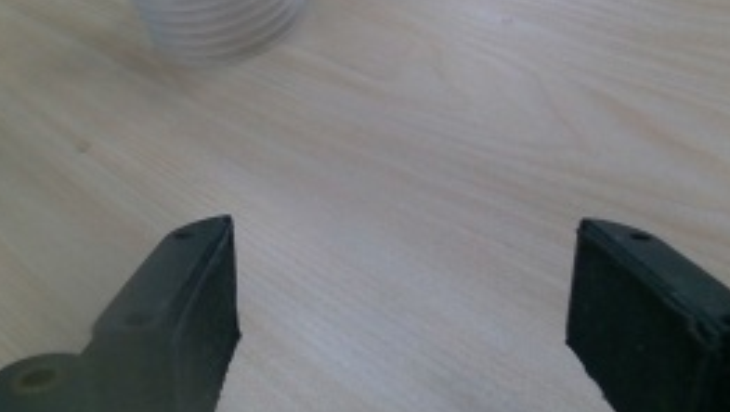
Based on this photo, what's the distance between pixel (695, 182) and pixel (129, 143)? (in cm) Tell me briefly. I'd say 18.2 cm.
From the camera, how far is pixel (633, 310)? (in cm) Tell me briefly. That's 8.4 cm.
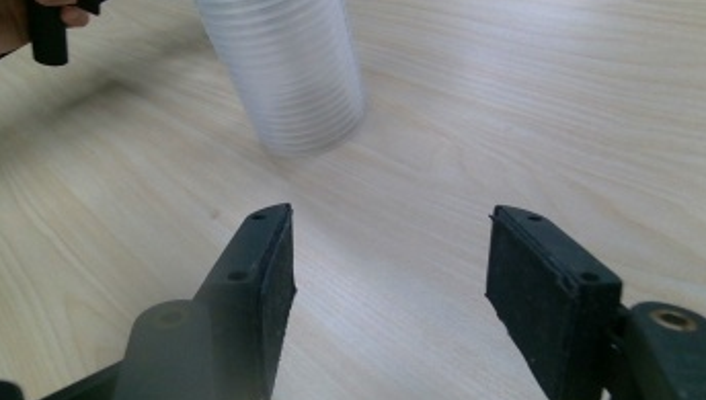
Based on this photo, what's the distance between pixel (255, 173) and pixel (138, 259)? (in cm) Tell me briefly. I'd say 7.6 cm.
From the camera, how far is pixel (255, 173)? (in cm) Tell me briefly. That's 25.3 cm.
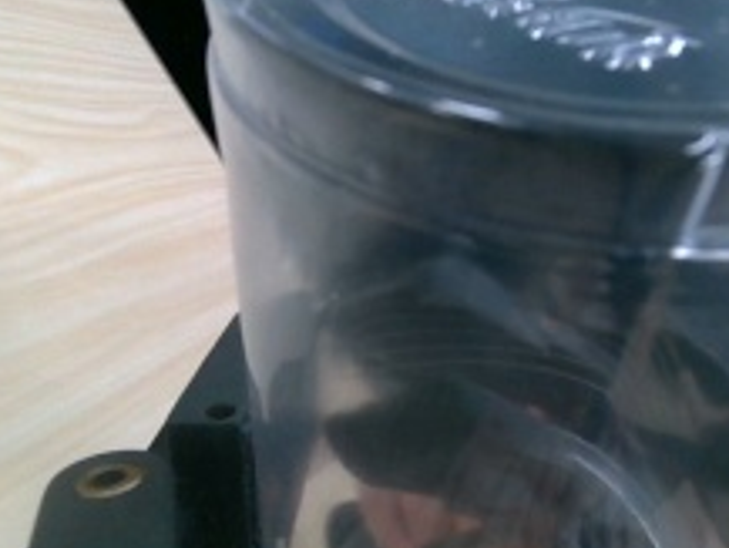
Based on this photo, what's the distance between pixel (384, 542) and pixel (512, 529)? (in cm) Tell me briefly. I'd say 1.3 cm.
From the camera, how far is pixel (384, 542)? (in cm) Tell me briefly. That's 7.1 cm.
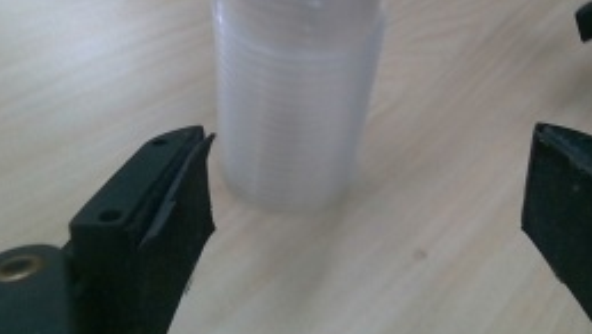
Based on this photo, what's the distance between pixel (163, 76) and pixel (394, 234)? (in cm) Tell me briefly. I'd say 16.9 cm.
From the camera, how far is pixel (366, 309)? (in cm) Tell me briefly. That's 22.1 cm.
